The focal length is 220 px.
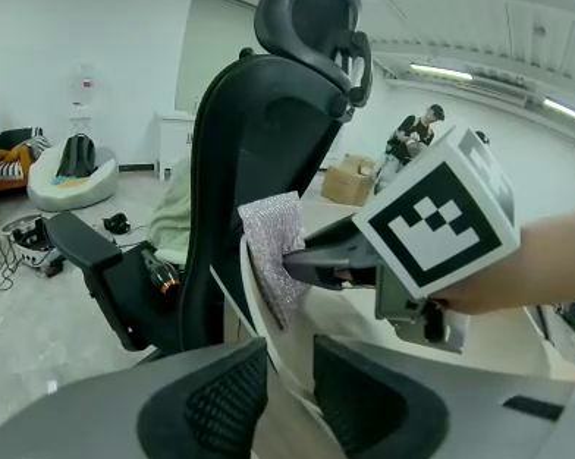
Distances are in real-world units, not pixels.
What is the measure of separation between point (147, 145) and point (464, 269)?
334.0 centimetres

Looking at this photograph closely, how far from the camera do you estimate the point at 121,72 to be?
6.253ft

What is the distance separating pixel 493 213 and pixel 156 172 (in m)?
3.337

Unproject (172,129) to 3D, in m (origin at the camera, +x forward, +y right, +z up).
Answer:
(2.374, -1.395, 1.209)

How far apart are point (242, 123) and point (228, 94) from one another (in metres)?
0.031

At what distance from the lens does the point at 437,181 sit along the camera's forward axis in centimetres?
9.0

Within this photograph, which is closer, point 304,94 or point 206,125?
point 206,125

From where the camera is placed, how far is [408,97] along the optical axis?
436.0 centimetres

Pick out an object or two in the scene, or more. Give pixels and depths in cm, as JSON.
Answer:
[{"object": "scrubber", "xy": [270, 241], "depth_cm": 22.0}]

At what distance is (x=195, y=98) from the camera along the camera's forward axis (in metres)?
2.688

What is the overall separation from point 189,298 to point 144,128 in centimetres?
303.6

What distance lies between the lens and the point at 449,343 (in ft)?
0.439

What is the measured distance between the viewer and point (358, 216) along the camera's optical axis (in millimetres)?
122

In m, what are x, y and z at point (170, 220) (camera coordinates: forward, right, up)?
(0.739, -0.418, 0.032)

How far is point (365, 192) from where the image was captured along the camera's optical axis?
121.63 inches

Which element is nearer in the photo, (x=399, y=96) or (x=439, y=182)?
(x=439, y=182)

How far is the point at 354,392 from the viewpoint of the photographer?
0.070 m

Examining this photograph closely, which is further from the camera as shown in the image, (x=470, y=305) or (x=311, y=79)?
(x=311, y=79)
